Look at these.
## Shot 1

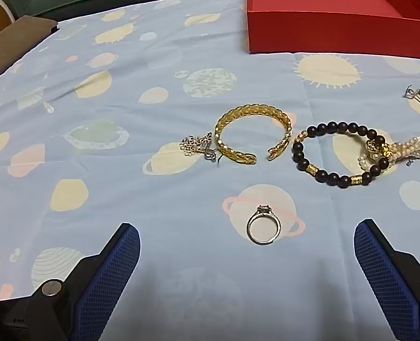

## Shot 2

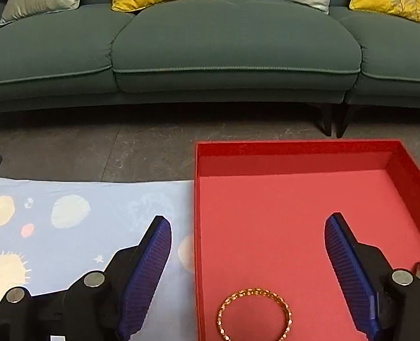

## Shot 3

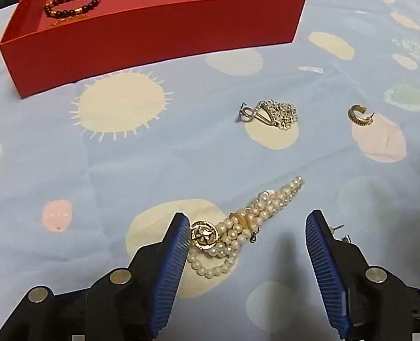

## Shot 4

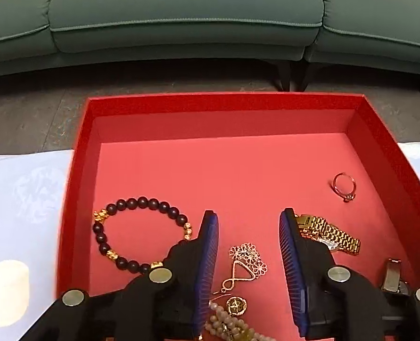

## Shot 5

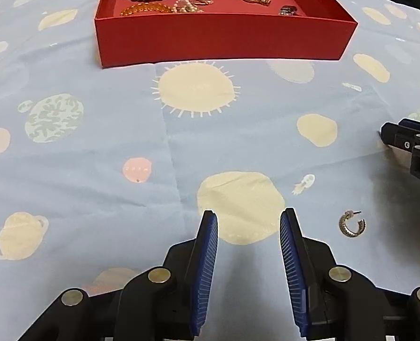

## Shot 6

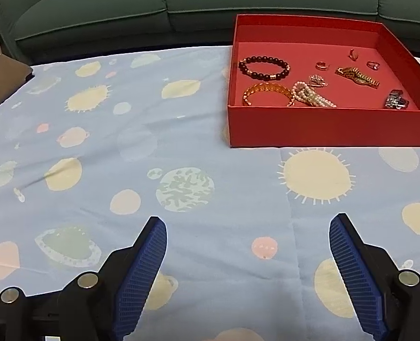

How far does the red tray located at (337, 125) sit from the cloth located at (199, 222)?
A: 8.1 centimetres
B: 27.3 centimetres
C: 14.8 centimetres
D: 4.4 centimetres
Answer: C
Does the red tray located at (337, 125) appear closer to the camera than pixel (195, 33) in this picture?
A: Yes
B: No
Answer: A
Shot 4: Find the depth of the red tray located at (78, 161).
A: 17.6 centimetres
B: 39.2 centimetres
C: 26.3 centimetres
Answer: A
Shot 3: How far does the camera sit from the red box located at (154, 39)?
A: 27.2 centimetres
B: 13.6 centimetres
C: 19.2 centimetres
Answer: C
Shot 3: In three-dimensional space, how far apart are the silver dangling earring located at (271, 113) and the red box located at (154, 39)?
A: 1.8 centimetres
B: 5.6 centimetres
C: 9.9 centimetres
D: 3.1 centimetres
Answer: C
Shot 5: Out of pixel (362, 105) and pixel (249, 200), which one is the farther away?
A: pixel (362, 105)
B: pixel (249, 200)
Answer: A
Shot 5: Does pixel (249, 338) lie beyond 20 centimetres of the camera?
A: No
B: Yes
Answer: A
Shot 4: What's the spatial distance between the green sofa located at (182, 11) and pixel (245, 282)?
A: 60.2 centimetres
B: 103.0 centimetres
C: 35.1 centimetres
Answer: A
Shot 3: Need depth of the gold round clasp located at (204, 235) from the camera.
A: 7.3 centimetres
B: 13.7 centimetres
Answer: B
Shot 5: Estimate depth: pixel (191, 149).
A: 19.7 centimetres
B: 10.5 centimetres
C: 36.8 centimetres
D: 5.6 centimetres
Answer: A
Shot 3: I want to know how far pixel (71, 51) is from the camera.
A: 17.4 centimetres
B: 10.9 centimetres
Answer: A
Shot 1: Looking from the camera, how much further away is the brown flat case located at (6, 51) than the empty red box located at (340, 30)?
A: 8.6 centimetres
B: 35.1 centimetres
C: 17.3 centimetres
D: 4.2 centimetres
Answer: C
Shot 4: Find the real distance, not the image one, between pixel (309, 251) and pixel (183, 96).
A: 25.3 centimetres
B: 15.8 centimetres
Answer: B
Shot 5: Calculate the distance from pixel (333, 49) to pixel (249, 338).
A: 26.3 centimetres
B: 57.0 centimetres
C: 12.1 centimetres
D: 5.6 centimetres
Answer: A
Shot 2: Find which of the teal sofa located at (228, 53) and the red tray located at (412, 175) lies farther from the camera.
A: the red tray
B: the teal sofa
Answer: B
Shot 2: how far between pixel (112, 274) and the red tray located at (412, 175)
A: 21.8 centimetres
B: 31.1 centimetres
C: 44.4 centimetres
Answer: B
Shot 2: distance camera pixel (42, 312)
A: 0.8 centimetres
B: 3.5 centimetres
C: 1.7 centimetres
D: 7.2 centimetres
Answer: D
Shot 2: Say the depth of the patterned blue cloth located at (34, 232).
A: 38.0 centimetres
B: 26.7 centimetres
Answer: B
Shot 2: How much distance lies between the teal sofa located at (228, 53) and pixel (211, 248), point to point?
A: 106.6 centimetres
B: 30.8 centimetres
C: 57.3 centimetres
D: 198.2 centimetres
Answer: C
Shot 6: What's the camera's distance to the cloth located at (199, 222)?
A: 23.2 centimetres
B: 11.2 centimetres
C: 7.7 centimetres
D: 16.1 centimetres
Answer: A
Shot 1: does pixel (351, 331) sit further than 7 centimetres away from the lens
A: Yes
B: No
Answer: A
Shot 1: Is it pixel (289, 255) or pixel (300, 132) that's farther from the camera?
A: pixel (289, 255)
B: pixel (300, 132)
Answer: B
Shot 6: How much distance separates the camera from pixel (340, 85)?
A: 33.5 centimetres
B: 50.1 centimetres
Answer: A
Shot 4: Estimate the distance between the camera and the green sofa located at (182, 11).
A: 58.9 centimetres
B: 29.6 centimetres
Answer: A
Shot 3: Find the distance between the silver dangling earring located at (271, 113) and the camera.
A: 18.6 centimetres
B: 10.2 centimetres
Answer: A
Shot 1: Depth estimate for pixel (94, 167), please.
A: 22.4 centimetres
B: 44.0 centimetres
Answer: A
